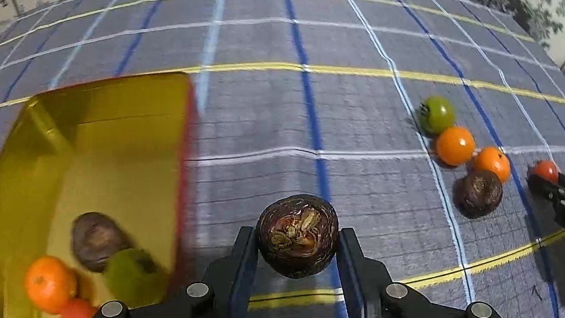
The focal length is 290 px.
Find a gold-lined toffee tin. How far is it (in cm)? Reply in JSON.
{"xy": [59, 171], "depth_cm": 19.5}
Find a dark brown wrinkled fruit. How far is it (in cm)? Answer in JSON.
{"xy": [297, 235], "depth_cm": 10.6}
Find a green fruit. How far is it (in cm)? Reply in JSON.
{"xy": [132, 274], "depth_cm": 13.4}
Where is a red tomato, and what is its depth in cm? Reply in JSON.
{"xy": [76, 317], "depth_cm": 11.5}
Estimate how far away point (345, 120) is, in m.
0.257
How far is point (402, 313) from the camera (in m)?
0.065
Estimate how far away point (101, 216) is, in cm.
15.7
